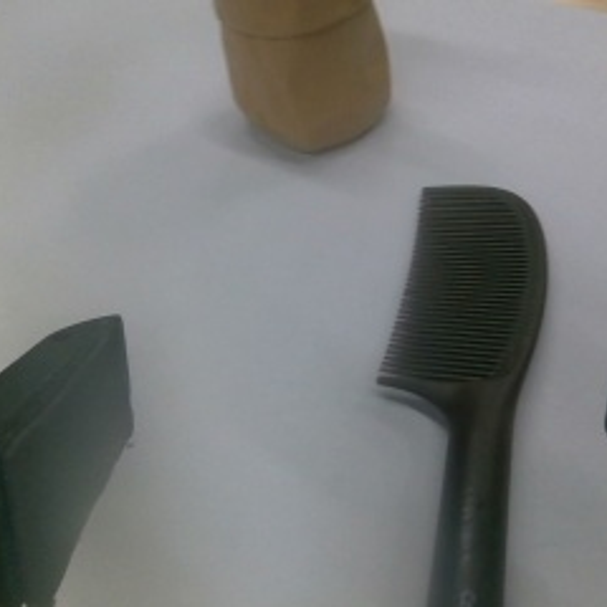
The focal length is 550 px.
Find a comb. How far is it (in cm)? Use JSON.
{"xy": [474, 292], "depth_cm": 20.5}
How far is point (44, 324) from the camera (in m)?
0.23
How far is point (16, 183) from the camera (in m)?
0.30
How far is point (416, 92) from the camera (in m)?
0.29
